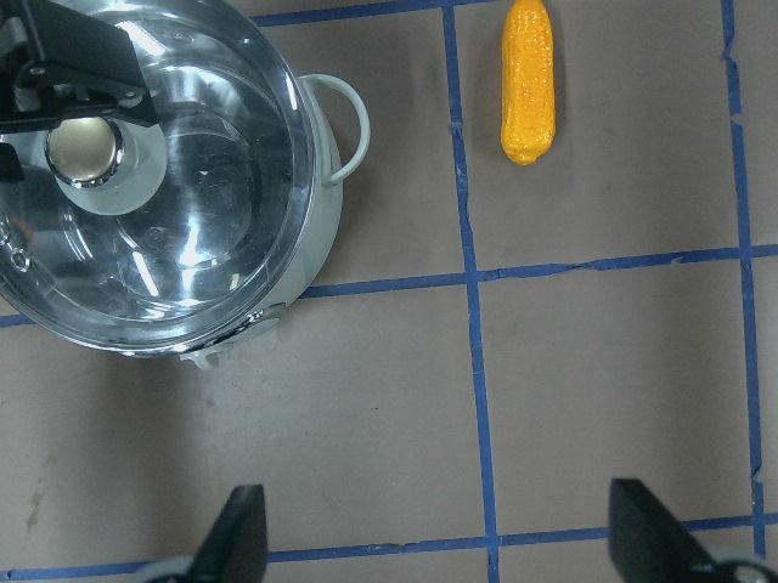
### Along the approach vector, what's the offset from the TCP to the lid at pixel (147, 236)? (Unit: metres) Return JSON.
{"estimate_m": 0.282}

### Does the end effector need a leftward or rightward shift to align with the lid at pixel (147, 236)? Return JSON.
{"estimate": "left"}

